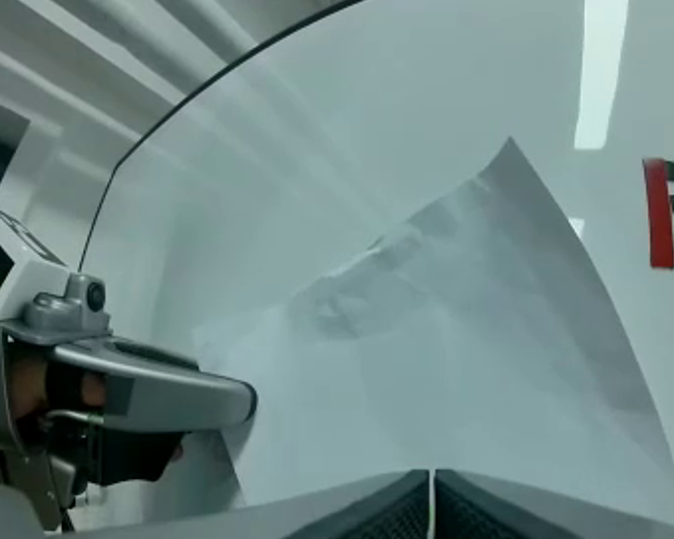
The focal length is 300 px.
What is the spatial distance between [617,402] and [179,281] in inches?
12.99

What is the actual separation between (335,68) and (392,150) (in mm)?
145

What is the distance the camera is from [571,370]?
8.5cm

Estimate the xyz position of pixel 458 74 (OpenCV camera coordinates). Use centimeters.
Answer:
(7.1, -13.3, 17.5)

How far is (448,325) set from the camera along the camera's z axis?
0.400ft

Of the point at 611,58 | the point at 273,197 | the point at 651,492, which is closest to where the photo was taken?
the point at 651,492

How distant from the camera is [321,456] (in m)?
0.137

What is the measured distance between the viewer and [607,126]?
0.350ft

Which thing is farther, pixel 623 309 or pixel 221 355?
pixel 221 355

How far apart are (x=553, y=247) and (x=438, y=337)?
0.064 meters

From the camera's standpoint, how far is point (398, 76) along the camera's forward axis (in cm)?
20.7

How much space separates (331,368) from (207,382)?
0.216 ft

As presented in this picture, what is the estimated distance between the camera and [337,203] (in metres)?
0.190

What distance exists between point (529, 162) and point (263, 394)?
0.629ft

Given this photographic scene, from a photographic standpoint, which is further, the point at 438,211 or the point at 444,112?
the point at 444,112

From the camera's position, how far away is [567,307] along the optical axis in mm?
94

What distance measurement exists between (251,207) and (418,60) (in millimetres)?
168

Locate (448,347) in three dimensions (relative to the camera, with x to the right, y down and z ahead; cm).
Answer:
(4.7, 3.3, 11.8)

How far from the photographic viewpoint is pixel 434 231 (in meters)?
0.142

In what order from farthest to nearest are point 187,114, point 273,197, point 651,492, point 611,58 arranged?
point 187,114, point 273,197, point 611,58, point 651,492

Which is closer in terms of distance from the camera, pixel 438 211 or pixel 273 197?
pixel 438 211

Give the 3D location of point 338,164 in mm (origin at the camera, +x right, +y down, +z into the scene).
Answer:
(0, -70, 203)

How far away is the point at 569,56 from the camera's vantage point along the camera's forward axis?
133 mm
